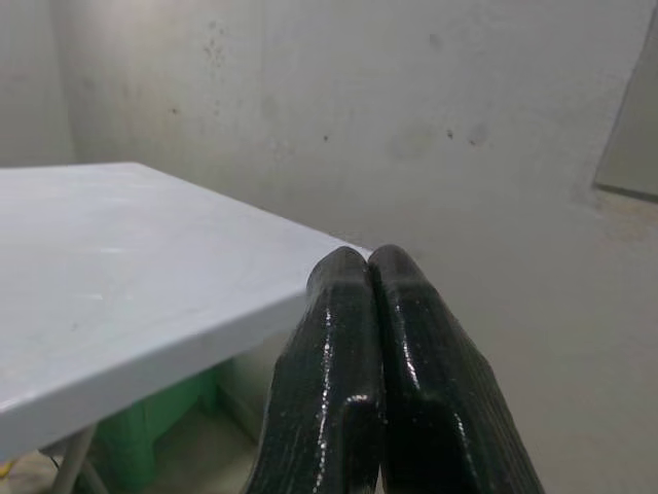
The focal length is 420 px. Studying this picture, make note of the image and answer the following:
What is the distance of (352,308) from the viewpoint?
0.069 metres

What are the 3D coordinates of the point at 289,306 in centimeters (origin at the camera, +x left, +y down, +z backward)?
(3.9, 6.4, -42.3)

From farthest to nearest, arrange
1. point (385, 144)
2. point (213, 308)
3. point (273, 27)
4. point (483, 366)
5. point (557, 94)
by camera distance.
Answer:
point (273, 27), point (385, 144), point (557, 94), point (213, 308), point (483, 366)

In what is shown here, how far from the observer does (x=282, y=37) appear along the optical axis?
2.577 ft

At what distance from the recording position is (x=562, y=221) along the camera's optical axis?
1.586 ft

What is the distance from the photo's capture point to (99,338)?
340 millimetres

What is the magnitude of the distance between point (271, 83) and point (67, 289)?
0.564m

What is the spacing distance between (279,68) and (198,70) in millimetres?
259

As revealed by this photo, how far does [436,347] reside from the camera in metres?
0.064

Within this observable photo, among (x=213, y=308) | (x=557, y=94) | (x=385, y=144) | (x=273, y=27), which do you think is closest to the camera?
(x=213, y=308)

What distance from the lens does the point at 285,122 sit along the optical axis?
2.696ft

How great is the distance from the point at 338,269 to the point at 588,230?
1.566 ft

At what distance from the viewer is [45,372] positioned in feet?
0.980

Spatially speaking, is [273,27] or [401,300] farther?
[273,27]

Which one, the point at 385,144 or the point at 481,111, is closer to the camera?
the point at 481,111

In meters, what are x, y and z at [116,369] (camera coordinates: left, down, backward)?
(0.157, 0.095, -0.311)

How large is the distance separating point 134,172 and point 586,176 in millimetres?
807

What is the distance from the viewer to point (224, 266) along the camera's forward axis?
0.478 m

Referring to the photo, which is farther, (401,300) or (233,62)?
(233,62)

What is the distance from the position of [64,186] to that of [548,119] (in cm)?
85.5

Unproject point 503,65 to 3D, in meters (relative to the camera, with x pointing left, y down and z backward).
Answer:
(-0.205, -0.207, -0.492)

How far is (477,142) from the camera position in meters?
0.537

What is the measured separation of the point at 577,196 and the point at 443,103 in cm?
20.4
